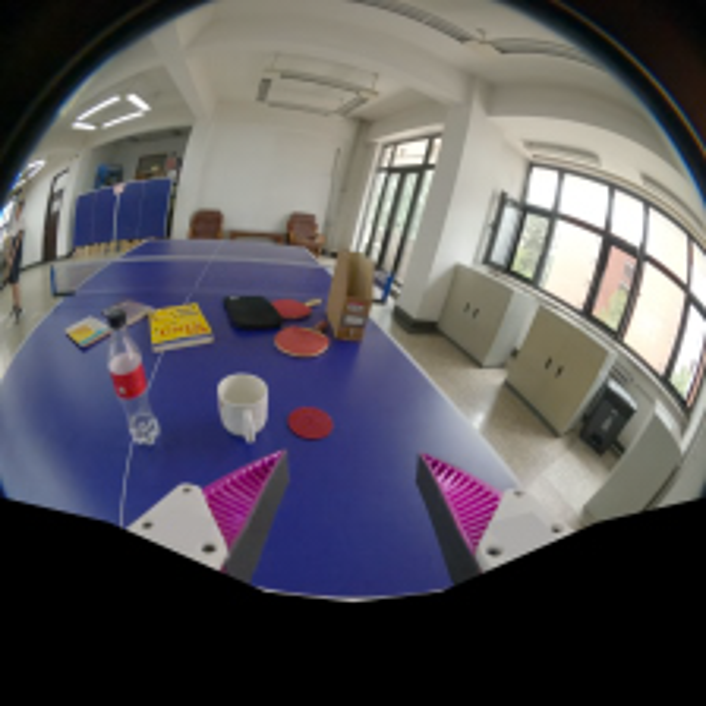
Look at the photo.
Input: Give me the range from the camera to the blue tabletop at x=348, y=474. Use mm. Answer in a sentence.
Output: Looking through the camera, the blue tabletop at x=348, y=474 is about 447 millimeters away.
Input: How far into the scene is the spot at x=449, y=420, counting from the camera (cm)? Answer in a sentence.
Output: The spot at x=449, y=420 has a depth from the camera of 63.8 centimeters.
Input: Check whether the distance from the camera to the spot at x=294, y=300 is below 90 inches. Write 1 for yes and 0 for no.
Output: 1
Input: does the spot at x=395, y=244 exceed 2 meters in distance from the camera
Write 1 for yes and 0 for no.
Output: 1
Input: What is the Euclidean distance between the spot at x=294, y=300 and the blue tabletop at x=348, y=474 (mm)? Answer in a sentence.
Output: Measured point to point, the spot at x=294, y=300 and the blue tabletop at x=348, y=474 are 789 millimeters apart.
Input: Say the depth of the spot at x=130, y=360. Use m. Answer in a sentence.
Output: The spot at x=130, y=360 has a depth from the camera of 0.293 meters.
